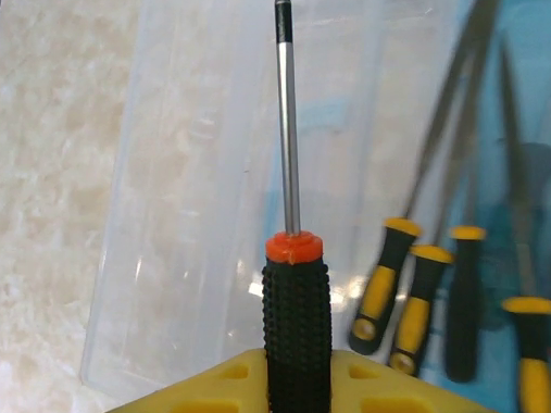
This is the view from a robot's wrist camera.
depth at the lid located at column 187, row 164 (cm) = 36
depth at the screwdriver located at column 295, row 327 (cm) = 8
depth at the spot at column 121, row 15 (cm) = 43
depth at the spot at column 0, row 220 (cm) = 48
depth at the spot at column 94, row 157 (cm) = 42
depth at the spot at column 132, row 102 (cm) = 40
